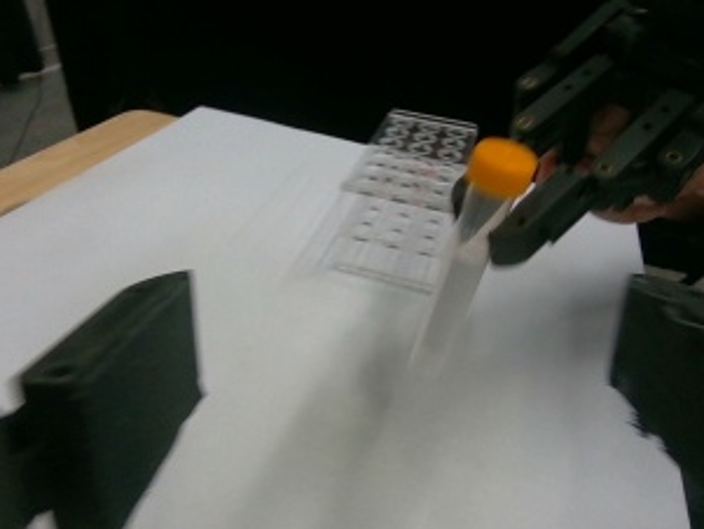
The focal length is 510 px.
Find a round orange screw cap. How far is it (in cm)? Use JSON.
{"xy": [501, 172], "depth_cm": 16.2}
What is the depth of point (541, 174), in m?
0.241
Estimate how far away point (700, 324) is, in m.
0.077
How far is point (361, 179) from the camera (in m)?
0.360
